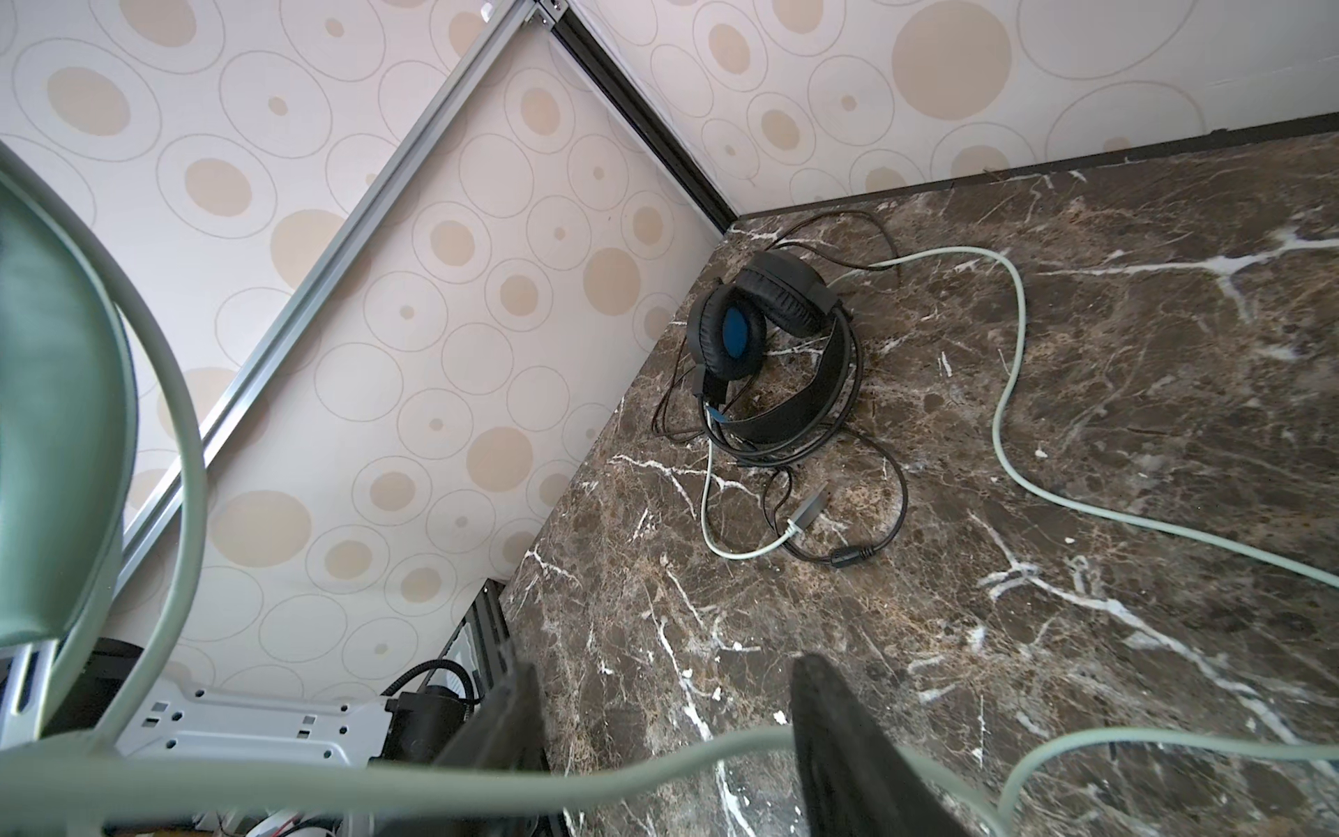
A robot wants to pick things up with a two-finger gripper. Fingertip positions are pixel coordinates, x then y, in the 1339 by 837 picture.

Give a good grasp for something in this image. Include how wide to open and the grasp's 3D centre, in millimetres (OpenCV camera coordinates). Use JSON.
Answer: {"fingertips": [[787, 510], [809, 551]], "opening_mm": 45, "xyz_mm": [113, 95, 411]}

